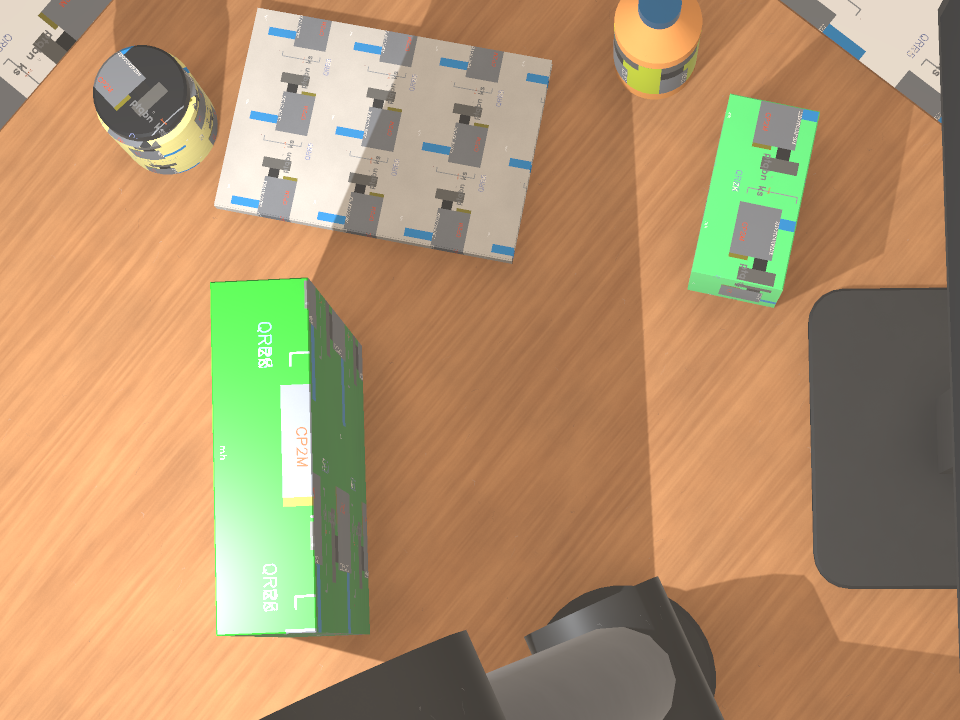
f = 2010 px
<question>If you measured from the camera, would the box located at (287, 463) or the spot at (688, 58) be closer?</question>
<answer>the box located at (287, 463)</answer>
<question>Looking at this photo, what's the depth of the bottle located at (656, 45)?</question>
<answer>4.6 ft</answer>
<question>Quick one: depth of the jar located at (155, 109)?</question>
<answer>4.7 ft</answer>
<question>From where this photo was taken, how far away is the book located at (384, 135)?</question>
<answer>5.0 ft</answer>
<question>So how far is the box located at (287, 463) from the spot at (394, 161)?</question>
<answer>1.2 ft</answer>
